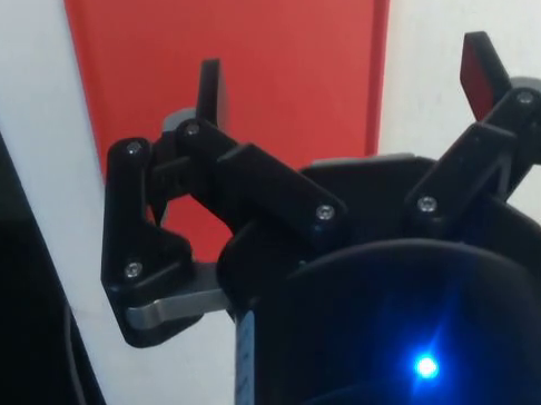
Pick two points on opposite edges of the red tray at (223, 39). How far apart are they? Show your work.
Real size ≈ 25.8 cm
Edges: (74, 44), (384, 40)
Size in pixels = √((384 − 74)² + (44 − 40)²) = 310 px
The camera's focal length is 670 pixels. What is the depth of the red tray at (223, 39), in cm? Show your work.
Depth = focal length × real size / size in pixels = 670 × 25.8 / 310 = 55.8 cm
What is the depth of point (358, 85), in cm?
59.9
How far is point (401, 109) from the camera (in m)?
0.617
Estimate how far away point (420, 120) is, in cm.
62.3
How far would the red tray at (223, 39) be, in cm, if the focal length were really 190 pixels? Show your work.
Depth = focal length × real size / size in pixels = 190 × 25.8 / 310 = 15.8 cm
